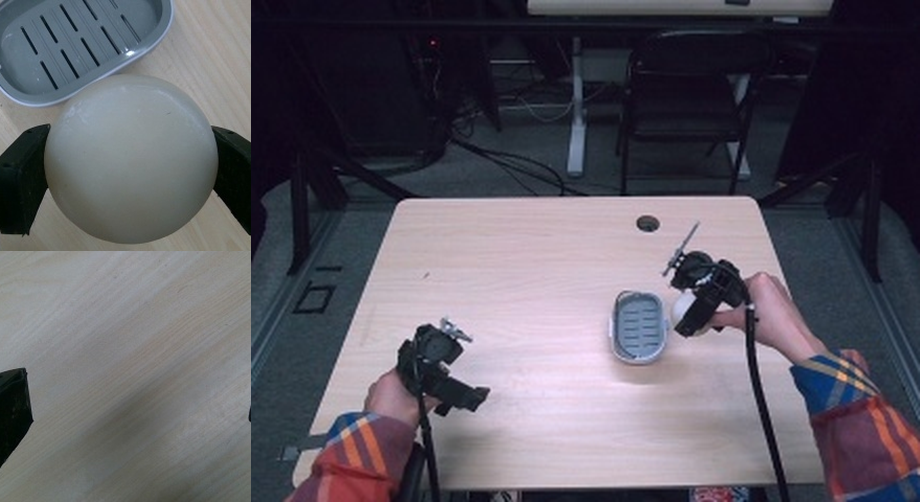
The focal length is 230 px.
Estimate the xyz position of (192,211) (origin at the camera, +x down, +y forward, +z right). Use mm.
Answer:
(31, 84, 24)

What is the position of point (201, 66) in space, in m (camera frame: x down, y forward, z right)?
(-0.054, 0.212, 0.068)

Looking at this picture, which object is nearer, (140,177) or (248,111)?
(140,177)

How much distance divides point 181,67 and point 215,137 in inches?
5.16

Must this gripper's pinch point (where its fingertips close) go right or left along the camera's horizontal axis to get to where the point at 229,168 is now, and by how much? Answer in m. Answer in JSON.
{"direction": "right", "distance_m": 0.037}

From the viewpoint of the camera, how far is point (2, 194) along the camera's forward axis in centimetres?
6.4

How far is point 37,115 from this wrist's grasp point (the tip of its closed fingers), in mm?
111

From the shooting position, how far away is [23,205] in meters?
0.065

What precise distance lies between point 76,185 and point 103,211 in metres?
0.013

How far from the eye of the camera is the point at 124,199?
79 millimetres

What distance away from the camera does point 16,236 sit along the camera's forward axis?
0.646 feet

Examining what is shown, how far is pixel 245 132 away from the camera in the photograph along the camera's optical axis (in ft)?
0.742

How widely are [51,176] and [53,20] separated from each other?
12.7 centimetres

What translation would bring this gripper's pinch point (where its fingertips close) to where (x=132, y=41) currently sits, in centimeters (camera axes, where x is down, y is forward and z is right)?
(-7.1, 6.1, 0.5)

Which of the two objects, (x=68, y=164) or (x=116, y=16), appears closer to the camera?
(x=68, y=164)

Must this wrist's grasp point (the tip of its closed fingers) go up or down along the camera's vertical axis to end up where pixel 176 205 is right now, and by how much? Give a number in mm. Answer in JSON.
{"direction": "down", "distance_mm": 22}

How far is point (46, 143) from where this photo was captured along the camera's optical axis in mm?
81

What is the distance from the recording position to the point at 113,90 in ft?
0.250

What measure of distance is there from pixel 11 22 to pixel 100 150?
13.4cm

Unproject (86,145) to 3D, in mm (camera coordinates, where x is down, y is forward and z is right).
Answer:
(7, 76, -13)

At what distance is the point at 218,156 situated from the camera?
87 millimetres

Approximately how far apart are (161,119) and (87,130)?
0.082 feet

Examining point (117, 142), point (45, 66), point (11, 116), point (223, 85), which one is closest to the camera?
point (117, 142)

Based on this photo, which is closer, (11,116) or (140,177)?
(140,177)

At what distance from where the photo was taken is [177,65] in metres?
0.208

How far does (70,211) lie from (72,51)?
0.399 ft

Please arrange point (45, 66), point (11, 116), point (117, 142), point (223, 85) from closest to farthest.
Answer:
point (117, 142), point (45, 66), point (11, 116), point (223, 85)
